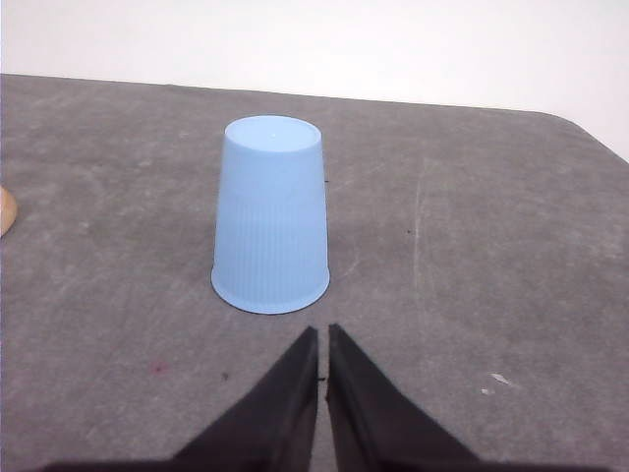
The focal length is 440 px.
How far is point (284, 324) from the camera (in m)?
0.28
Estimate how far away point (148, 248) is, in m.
0.34
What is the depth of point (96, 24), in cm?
63.0
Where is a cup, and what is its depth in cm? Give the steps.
Location: (269, 270)
Edges: (270, 115), (270, 314)
Span in pixels = 314 − 115 = 199 px
Real span ≈ 12.6 cm
Depth = focal length × real span ÷ span in pixels = 440 × 12.6 ÷ 199 = 27.9 cm
